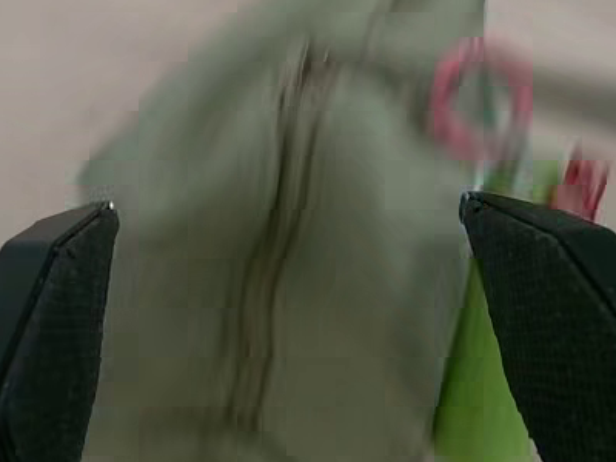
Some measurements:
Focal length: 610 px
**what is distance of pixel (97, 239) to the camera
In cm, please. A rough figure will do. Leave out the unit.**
9

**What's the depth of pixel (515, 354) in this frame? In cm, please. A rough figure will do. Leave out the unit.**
9

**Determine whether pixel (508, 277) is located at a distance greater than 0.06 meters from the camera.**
Yes

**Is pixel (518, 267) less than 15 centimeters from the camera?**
Yes

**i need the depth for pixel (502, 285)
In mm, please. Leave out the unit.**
93

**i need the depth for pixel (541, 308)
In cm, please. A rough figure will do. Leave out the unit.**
8

